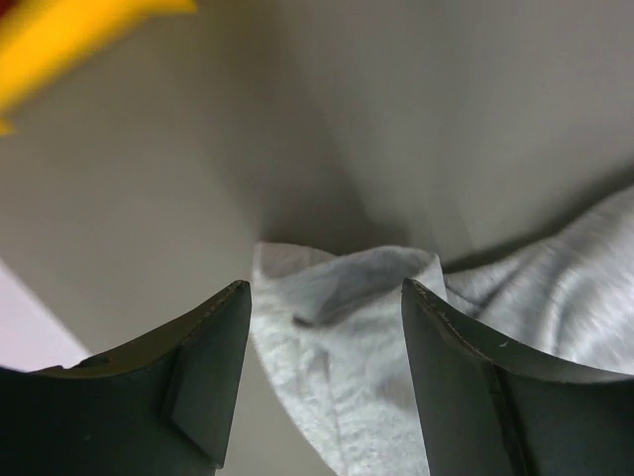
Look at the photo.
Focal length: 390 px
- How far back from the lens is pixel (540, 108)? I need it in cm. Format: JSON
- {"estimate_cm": 13.5}
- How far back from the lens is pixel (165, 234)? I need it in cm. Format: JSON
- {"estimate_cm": 21.3}
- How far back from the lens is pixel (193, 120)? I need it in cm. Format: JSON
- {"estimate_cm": 17.0}
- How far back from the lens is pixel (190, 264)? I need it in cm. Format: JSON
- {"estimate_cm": 22.1}
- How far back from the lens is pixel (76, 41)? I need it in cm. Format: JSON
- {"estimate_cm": 15.0}
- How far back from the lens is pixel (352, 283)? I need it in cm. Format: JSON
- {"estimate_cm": 18.9}
